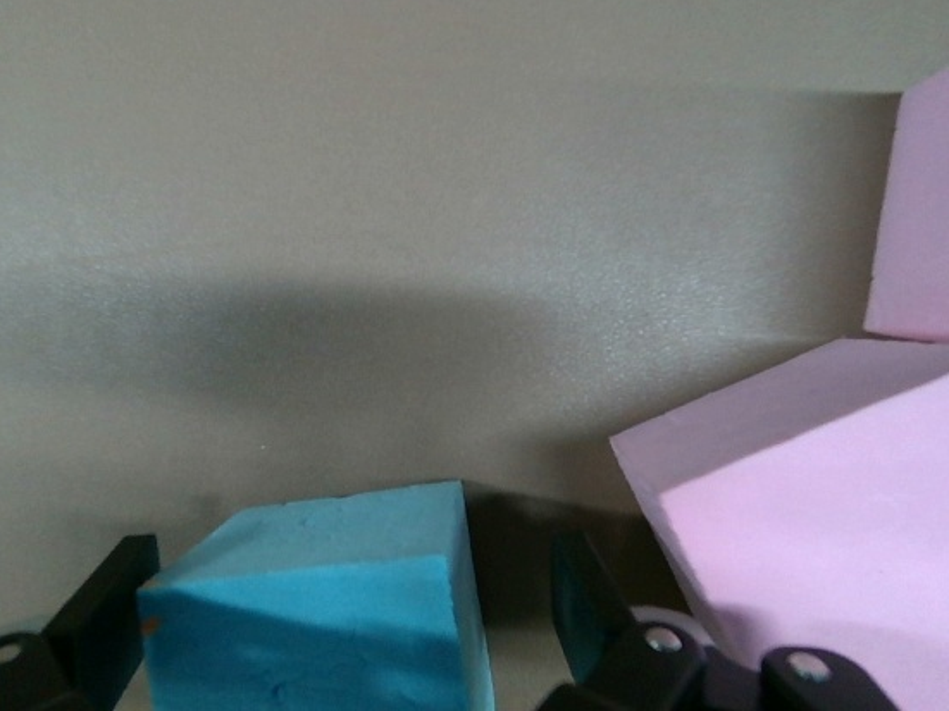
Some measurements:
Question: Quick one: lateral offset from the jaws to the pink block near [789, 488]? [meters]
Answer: right: 0.074 meters

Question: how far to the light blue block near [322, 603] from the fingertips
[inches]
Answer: 1.7 inches

